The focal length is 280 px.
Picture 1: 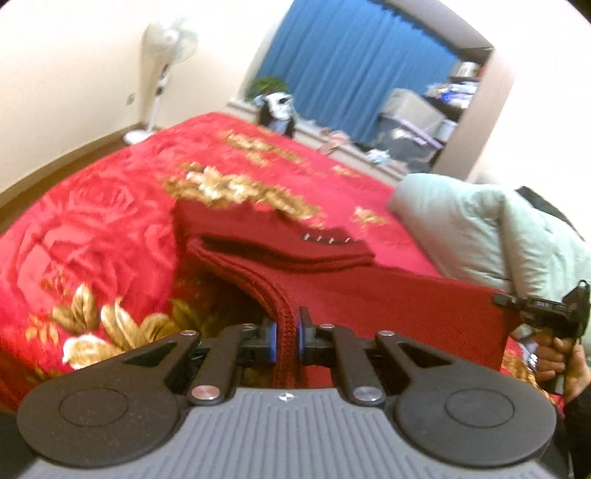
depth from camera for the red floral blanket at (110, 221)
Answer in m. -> 0.450
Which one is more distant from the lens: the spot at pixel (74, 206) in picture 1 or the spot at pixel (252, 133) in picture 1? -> spot at pixel (252, 133) in picture 1
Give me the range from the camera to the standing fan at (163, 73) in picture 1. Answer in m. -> 1.635
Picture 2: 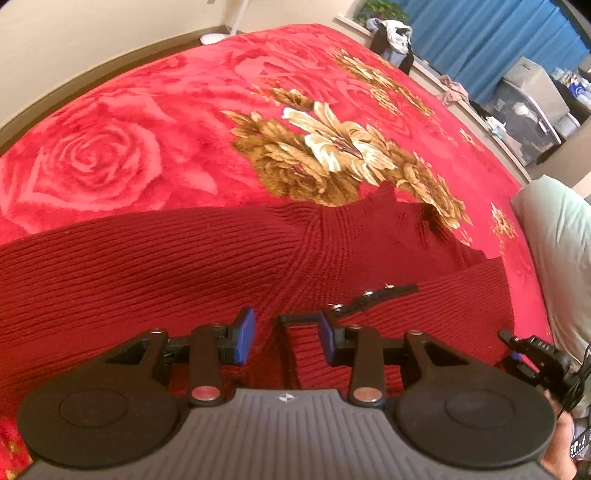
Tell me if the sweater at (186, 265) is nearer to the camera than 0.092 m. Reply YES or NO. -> NO
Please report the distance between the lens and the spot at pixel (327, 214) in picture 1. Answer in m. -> 0.937
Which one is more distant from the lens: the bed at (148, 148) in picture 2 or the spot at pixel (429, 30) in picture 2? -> spot at pixel (429, 30) in picture 2
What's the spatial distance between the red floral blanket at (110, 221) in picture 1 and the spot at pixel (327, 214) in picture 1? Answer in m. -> 0.682
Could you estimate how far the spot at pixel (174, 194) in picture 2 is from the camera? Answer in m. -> 0.241
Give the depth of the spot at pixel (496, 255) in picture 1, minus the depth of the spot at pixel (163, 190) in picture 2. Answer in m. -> 0.607
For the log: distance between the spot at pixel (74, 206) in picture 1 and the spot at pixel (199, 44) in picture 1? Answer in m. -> 1.950
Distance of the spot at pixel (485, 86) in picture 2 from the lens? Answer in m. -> 1.637
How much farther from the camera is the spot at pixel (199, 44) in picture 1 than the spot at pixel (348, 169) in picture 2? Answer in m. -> 1.255
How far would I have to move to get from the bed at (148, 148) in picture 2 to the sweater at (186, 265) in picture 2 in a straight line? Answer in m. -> 0.152
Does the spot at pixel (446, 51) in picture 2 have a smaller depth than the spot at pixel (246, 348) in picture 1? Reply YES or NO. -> NO
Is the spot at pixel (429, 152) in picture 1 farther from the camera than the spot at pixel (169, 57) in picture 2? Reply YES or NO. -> YES
